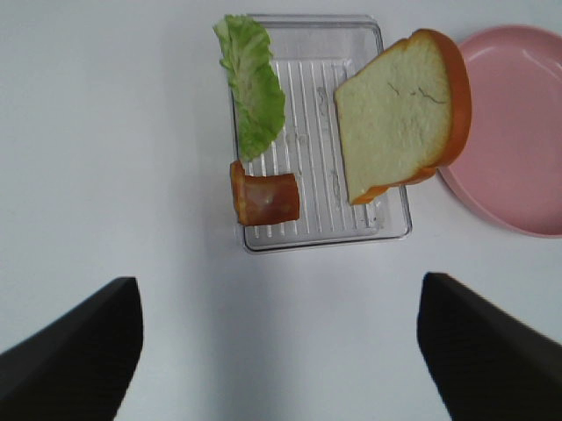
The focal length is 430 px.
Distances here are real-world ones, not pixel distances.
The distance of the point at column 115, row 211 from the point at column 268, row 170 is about 13 cm.
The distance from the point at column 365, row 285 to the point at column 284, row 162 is 13 cm.
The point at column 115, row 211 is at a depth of 35 cm.
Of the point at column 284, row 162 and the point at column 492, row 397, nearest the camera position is the point at column 492, row 397.
